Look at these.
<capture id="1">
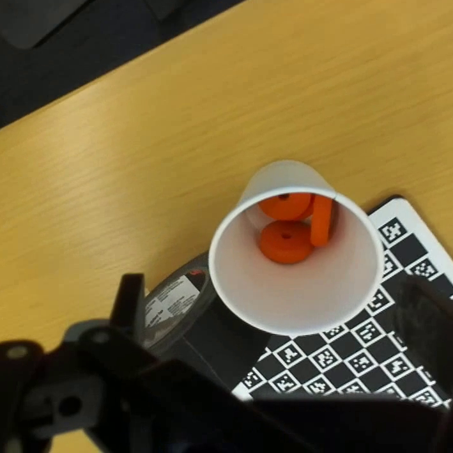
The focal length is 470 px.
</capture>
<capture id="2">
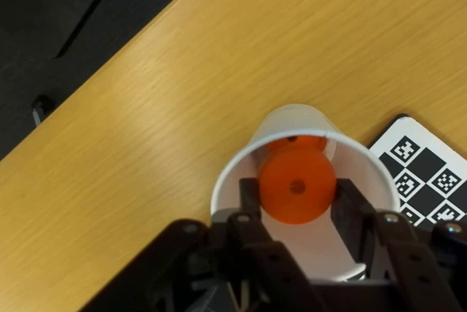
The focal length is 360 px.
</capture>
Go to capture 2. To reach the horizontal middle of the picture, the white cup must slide left.
